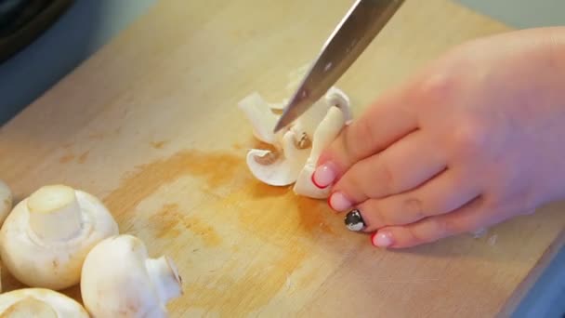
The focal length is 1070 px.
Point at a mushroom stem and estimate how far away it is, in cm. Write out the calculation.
Location: (54, 212)
Edges: (44, 186), (65, 238)
Size in pixels = sqrt((65 - 44)^2 + (238 - 186)^2) = 56 px
Actual size ≈ 2.1 cm
Depth = focal length * actual size / size in pixels = 1070 * 2.1 / 56 = 40.1 cm
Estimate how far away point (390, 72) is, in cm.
49.1
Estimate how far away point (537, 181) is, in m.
0.42
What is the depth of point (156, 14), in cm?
51.5
